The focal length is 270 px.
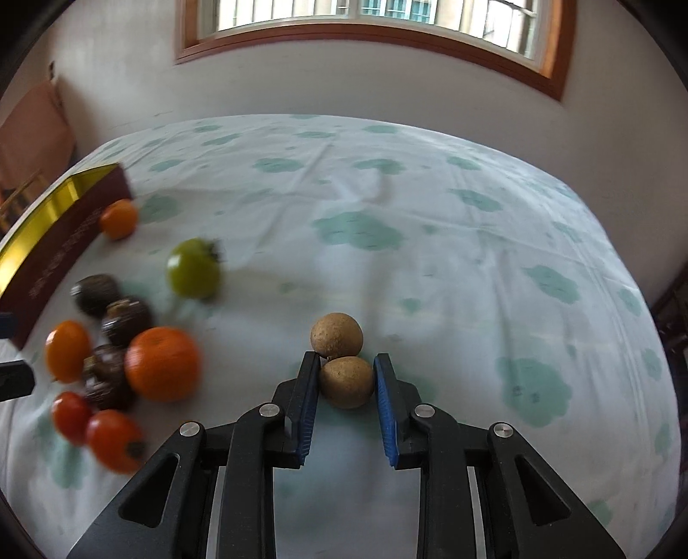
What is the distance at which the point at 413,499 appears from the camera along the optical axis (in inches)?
3.46

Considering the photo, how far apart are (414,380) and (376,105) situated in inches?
36.41

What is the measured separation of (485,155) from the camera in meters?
0.393

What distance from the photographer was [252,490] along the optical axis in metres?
0.047

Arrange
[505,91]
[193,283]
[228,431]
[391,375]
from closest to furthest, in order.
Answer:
[228,431] < [391,375] < [193,283] < [505,91]

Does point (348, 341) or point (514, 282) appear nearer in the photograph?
point (348, 341)

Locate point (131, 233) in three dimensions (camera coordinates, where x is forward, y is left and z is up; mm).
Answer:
(188, 203, 56)

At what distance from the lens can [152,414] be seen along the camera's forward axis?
0.325 feet

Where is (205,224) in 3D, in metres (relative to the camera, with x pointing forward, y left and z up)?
(0.198, 0.118, 0.057)

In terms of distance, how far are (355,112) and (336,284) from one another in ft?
2.878

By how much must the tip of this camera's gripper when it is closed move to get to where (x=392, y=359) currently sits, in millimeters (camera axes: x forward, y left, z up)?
(5, -24, 1)

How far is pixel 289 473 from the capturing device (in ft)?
0.306

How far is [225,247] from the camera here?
18.1cm

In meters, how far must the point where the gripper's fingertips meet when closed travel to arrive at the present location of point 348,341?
0.018

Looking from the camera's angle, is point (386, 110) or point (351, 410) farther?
point (386, 110)

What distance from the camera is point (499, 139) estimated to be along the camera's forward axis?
0.701 meters

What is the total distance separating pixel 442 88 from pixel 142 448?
40.33 inches

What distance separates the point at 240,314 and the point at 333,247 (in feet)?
0.265

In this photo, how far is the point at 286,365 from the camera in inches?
5.04

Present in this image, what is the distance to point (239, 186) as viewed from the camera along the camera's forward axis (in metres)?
0.241

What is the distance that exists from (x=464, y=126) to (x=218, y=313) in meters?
0.947

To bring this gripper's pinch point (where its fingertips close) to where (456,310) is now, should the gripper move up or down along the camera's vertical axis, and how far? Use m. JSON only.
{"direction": "up", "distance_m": 0.024}

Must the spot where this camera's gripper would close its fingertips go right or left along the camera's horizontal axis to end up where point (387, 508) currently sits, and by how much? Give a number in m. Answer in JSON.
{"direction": "right", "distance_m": 0.017}

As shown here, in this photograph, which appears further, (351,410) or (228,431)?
(351,410)

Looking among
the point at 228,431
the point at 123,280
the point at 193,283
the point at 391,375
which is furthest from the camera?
the point at 123,280

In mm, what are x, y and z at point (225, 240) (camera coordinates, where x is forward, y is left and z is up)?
(186, 91, 39)

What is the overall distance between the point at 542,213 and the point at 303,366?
1.182 ft
